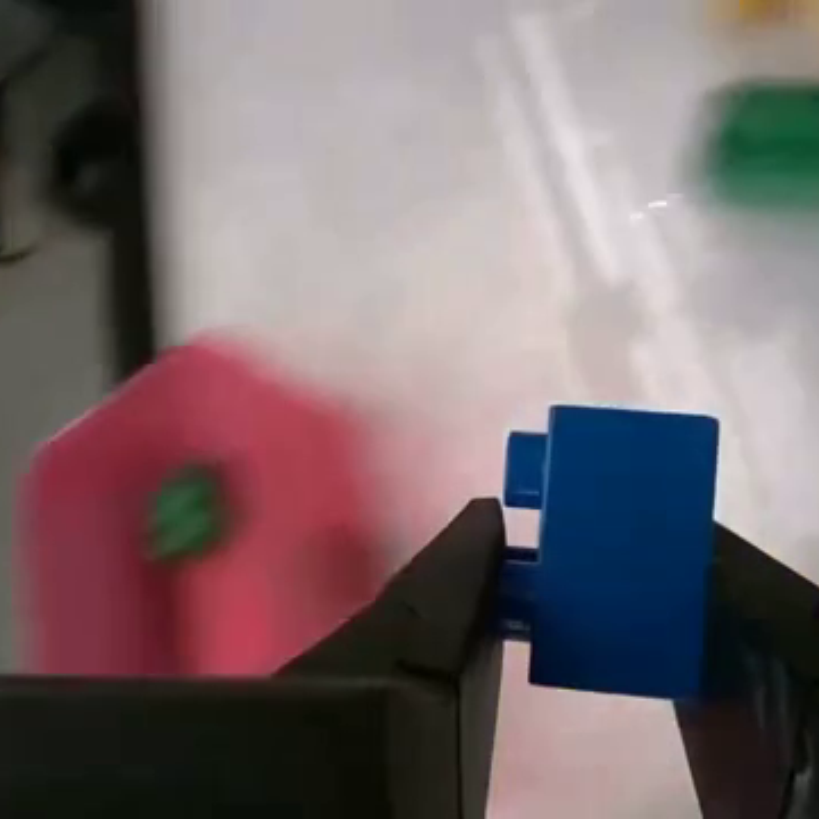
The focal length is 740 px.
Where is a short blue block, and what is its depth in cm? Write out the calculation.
Location: (613, 578)
Endpoints: (597, 691), (616, 409)
Size in pixels = √((616 − 597)² + (691 − 409)²) = 283 px
Real size ≈ 3.1 cm
Depth = focal length × real size ÷ size in pixels = 740 × 3.1 ÷ 283 = 8.1 cm
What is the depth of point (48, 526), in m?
0.301
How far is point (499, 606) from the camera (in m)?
0.088
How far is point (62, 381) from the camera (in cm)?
193.6
